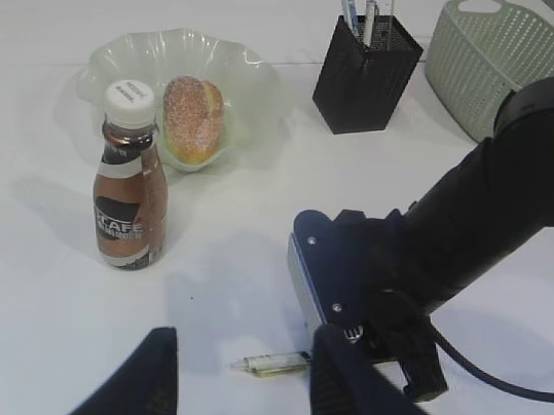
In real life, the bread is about 8.9 cm long.
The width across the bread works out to 6.1 cm.
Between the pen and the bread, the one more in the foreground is the pen.
